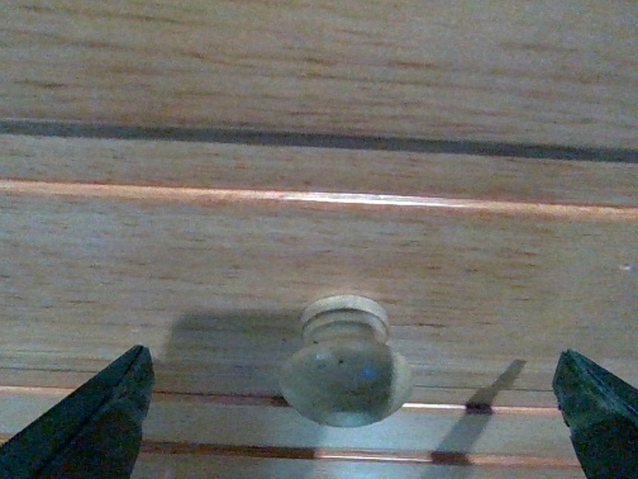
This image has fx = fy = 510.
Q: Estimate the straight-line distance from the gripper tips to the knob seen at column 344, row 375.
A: 1.6cm
